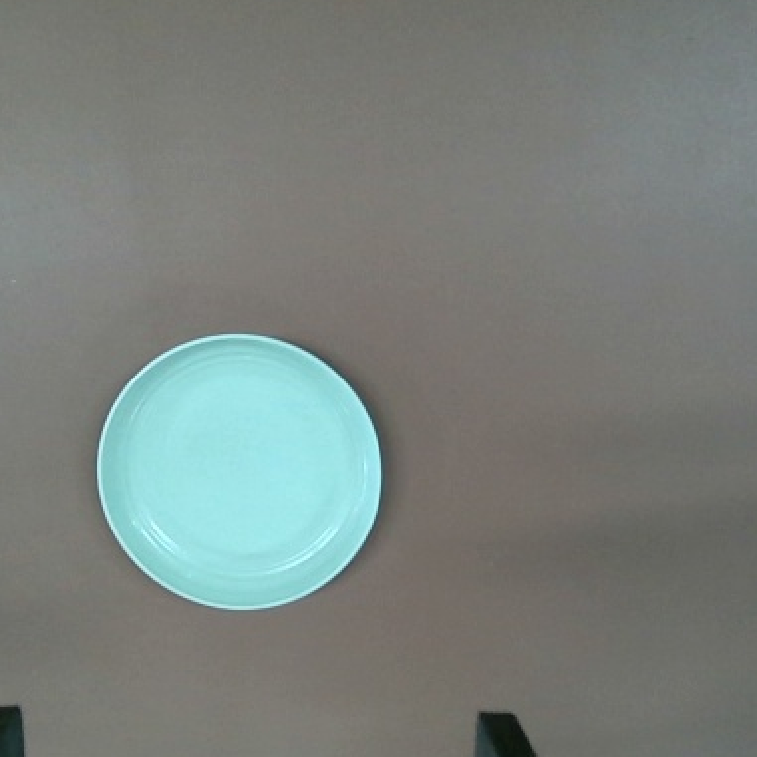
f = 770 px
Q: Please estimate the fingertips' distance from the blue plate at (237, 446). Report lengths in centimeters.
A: About 39.8 centimeters straight-line.
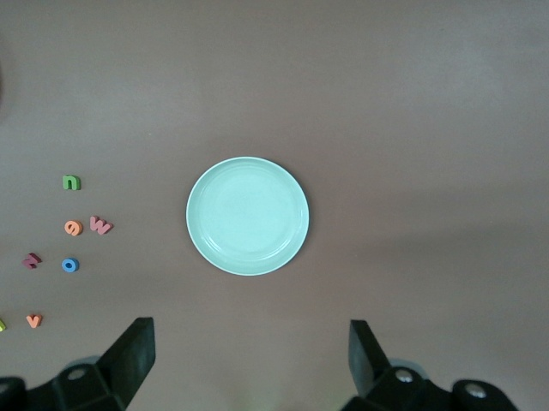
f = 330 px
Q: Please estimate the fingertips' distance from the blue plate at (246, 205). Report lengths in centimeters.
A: About 39.8 centimeters straight-line.
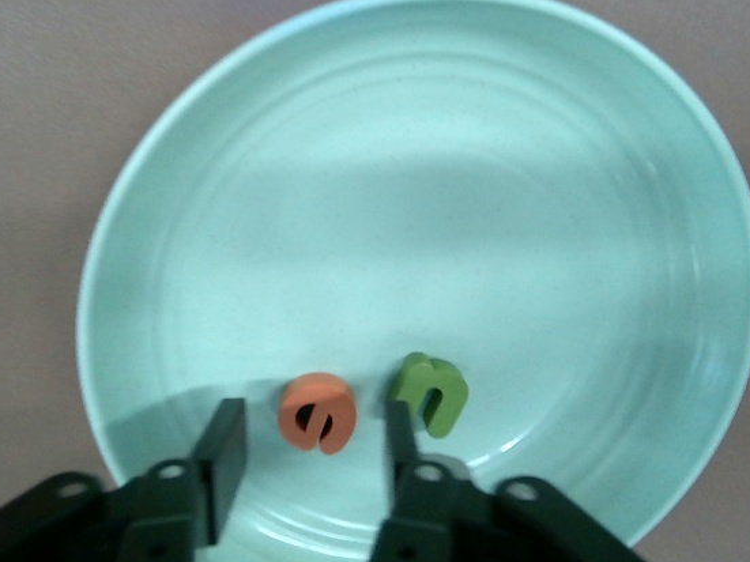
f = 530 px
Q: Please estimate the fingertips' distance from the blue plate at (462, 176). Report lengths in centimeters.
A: About 9.1 centimeters straight-line.
